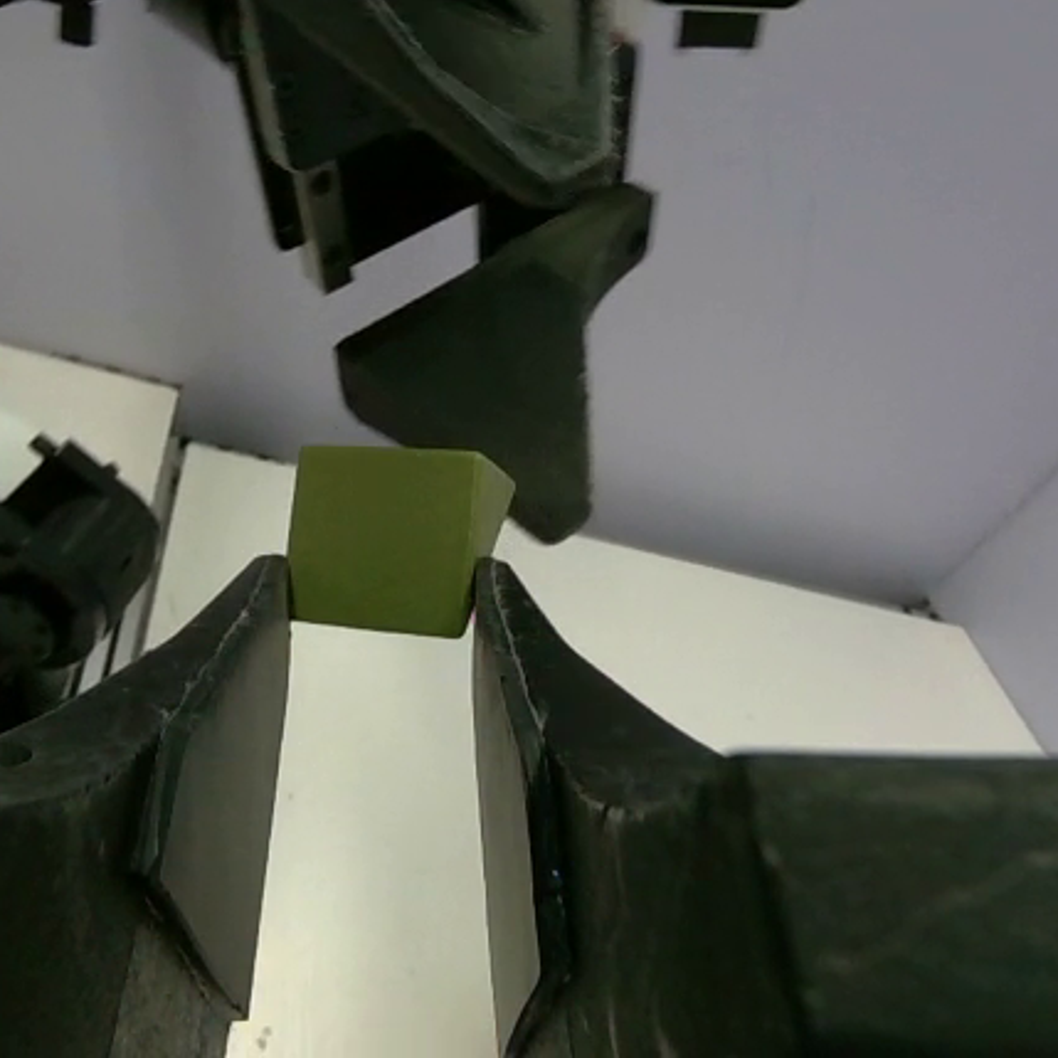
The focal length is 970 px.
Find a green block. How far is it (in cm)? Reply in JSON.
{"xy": [393, 526], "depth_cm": 14.8}
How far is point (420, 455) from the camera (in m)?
0.150
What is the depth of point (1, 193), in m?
0.639
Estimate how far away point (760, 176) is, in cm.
65.8
